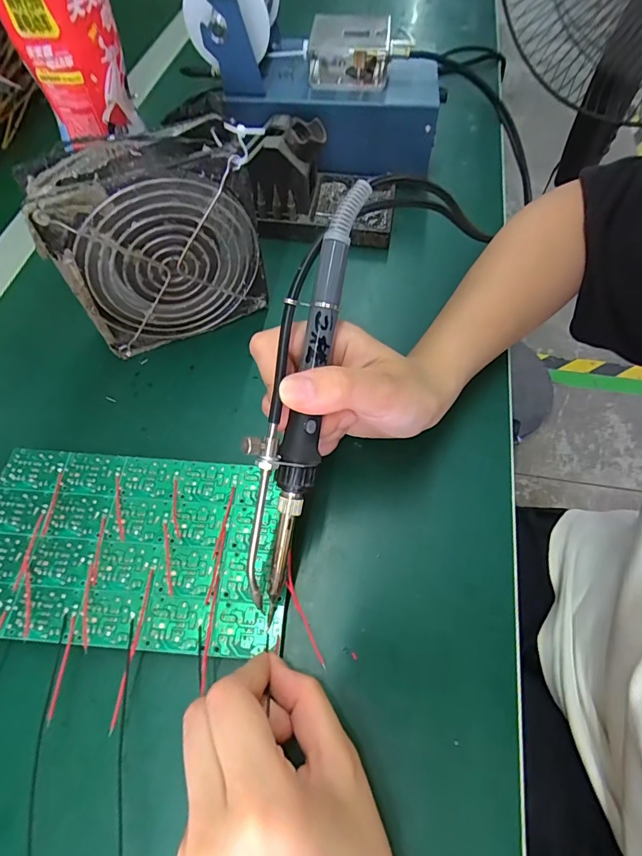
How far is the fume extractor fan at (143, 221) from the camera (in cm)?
28.9
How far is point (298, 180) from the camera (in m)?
0.334
